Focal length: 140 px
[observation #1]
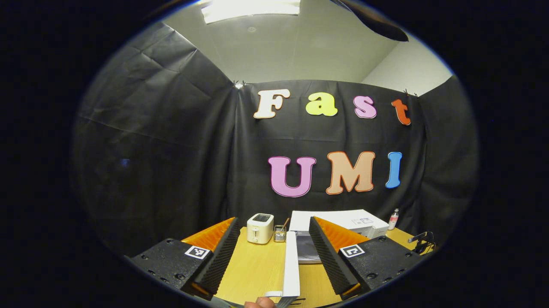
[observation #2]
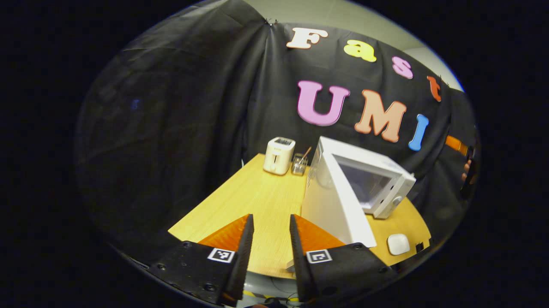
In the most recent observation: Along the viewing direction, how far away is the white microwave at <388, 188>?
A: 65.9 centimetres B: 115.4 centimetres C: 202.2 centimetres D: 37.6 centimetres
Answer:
D: 37.6 centimetres
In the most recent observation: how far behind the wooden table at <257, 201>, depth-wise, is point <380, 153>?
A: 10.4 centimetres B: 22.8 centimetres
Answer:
B: 22.8 centimetres
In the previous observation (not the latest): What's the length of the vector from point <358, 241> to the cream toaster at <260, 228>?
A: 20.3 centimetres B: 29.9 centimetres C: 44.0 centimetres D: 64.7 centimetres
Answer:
D: 64.7 centimetres
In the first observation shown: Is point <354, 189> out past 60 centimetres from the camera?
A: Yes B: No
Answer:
A: Yes
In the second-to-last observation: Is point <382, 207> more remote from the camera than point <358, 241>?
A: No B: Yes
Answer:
B: Yes
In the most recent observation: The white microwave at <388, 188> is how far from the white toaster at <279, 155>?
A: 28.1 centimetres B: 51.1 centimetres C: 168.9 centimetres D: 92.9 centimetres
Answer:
B: 51.1 centimetres
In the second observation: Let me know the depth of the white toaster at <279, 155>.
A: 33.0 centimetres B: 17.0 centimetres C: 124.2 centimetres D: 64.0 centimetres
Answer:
D: 64.0 centimetres
